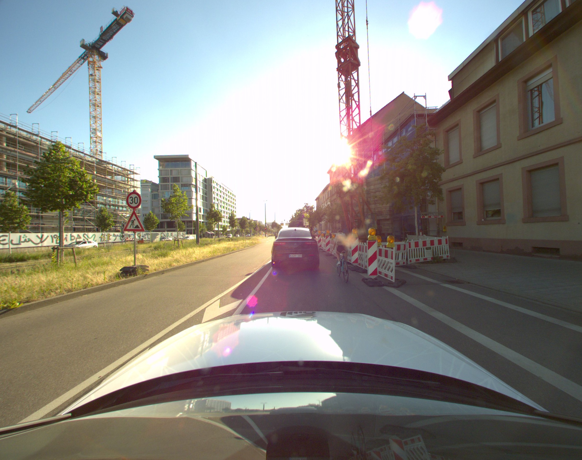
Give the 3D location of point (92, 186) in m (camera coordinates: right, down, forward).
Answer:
(-9.62, -1.99, 10.33)

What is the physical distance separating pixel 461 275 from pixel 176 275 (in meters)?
9.73

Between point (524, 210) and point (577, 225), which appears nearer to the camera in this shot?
point (577, 225)

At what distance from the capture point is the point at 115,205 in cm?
5544

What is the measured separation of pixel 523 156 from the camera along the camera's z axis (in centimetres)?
924

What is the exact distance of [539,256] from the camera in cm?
880

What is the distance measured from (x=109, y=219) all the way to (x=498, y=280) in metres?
40.0

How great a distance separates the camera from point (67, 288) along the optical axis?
5.64 metres

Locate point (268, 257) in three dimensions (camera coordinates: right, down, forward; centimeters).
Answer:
(-160, 171, 1294)

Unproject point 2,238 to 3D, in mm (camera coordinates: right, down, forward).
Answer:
(-39543, 1332, 29472)

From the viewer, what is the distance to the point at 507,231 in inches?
398

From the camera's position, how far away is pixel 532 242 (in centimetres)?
905

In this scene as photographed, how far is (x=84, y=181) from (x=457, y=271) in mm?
15965

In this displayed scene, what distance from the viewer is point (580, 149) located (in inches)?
295

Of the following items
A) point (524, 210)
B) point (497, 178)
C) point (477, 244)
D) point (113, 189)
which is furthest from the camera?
point (113, 189)

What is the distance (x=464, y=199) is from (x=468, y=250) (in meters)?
2.84

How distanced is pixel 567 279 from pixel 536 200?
501 cm

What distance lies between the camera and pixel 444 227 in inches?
544

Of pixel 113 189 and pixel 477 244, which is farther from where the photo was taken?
pixel 113 189

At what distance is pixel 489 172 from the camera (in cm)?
1087

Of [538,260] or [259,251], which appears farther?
[259,251]

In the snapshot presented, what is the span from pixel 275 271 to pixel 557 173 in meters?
11.2

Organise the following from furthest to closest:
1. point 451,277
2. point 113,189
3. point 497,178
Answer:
point 113,189 → point 497,178 → point 451,277
